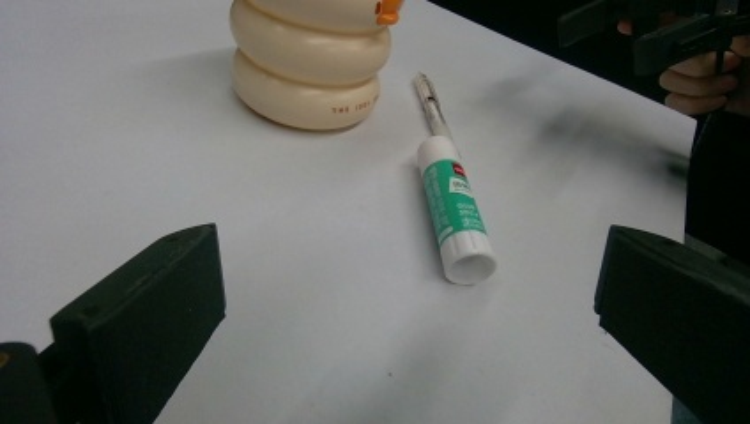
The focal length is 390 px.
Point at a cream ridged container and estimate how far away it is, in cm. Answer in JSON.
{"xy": [313, 45], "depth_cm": 21.3}
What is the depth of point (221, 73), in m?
0.285
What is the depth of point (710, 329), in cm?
6.4
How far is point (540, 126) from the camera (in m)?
0.354
